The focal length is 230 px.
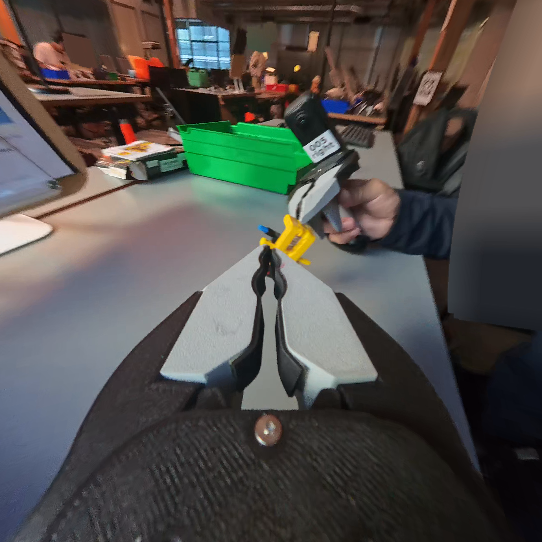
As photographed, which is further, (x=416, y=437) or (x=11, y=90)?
(x=11, y=90)

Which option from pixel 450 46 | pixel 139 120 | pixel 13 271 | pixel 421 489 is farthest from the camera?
pixel 139 120

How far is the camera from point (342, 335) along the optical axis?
0.08 meters

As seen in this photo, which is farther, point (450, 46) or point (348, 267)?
point (450, 46)

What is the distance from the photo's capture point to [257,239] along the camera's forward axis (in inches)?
14.15

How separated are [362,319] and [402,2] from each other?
311.19 inches

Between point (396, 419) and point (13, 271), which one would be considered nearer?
point (396, 419)

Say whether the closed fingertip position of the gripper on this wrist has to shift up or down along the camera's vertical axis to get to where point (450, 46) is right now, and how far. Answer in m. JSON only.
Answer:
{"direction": "up", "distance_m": 2.465}

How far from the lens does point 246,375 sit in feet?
0.24

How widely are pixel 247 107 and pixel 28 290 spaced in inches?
171.41

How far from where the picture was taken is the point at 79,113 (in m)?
1.52

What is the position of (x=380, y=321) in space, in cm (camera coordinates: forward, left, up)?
(24.7, -11.9, -5.5)

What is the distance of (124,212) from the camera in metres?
0.40

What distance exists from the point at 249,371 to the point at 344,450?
0.113 ft

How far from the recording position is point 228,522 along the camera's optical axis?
38 millimetres

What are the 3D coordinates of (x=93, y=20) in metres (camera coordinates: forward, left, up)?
(4.484, 3.510, 4.940)

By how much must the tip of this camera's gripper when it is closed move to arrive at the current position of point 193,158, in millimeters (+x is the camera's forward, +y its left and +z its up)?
(391, 184, 254)

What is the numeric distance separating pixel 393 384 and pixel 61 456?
20.3cm

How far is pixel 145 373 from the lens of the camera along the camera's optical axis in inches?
2.56

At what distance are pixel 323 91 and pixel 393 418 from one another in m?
5.75

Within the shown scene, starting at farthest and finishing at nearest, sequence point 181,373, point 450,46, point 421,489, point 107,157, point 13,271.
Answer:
point 450,46 > point 107,157 > point 13,271 > point 181,373 > point 421,489

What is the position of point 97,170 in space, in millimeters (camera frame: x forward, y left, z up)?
(556, 424, 247)

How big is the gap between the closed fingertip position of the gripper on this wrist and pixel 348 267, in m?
0.20

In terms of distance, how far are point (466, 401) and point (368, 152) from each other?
0.92 m

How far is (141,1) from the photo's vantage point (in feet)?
16.37

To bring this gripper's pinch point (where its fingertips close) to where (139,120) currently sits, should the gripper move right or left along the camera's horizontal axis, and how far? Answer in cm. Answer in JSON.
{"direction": "left", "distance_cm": 263.6}

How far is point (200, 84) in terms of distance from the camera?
443.8 cm
